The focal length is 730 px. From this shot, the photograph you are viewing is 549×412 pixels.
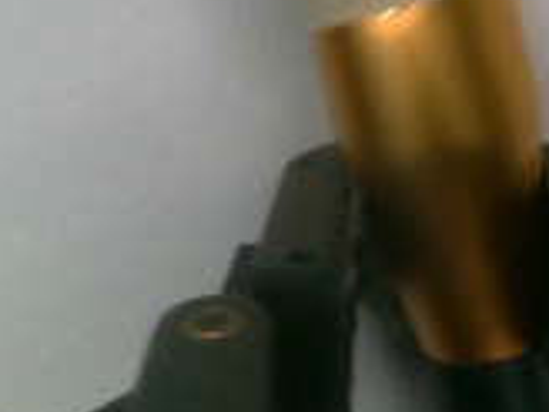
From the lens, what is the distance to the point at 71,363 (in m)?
0.118

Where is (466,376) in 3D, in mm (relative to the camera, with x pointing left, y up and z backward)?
(-23, -20, -84)

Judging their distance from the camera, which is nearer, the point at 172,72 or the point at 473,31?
the point at 473,31

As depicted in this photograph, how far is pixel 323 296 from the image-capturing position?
70mm

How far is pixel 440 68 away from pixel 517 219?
0.062 ft

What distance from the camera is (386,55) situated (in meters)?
0.070

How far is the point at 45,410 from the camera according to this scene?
0.120 meters

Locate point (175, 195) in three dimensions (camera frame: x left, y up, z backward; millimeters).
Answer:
(14, 2, -111)

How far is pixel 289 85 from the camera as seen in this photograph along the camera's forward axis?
0.106m

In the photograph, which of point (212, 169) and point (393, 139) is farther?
point (212, 169)

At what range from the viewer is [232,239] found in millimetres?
111

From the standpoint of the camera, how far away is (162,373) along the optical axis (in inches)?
2.57

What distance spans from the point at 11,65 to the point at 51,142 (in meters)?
0.012

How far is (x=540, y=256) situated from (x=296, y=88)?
0.143 feet

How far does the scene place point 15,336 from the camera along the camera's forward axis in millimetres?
119

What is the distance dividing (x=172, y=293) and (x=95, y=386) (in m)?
0.019

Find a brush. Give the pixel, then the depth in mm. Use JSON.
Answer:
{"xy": [443, 145], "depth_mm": 72}
